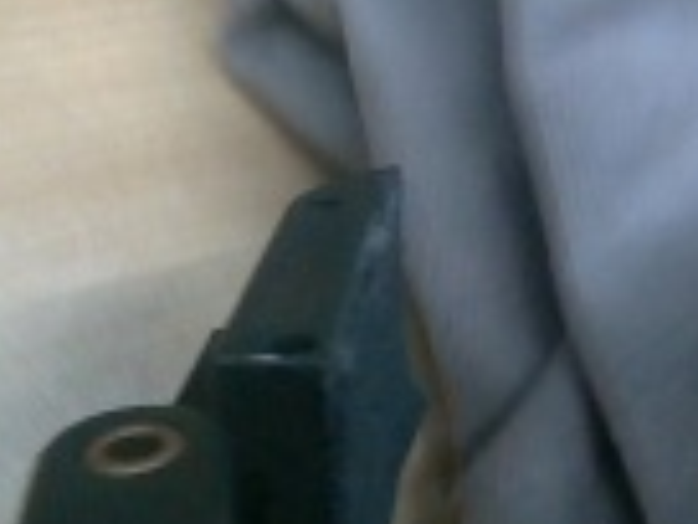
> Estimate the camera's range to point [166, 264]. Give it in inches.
around 5.5 inches
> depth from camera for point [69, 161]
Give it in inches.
around 5.6 inches
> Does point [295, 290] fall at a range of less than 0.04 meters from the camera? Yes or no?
no
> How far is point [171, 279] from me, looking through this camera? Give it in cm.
around 13.8 centimeters
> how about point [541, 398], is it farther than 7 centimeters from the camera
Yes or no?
yes
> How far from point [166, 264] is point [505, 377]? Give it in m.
around 0.047 meters
